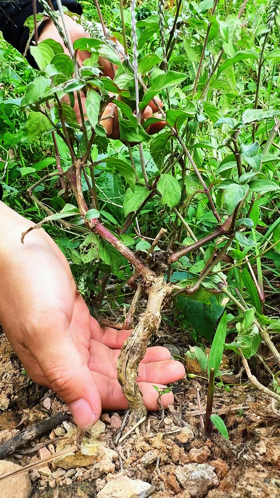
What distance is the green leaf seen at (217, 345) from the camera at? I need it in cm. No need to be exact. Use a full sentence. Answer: The z-distance from the camera to the green leaf seen at (217, 345) is 38 centimeters.
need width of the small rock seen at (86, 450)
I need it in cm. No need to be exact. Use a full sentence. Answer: A grasp on the small rock seen at (86, 450) requires a jaw opening of about 5 centimeters.
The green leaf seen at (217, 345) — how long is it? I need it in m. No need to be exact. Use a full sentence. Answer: At its longest, the green leaf seen at (217, 345) measures roughly 0.06 meters.
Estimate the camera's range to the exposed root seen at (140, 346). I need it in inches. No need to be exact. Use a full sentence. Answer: The range from the camera to the exposed root seen at (140, 346) is 15 inches.
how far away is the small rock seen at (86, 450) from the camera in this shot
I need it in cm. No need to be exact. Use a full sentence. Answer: The range from the camera to the small rock seen at (86, 450) is 38 centimeters.
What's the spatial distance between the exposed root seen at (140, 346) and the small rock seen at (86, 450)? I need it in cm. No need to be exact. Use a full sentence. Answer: Taking depth into account, the exposed root seen at (140, 346) and the small rock seen at (86, 450) are 10 centimeters apart.
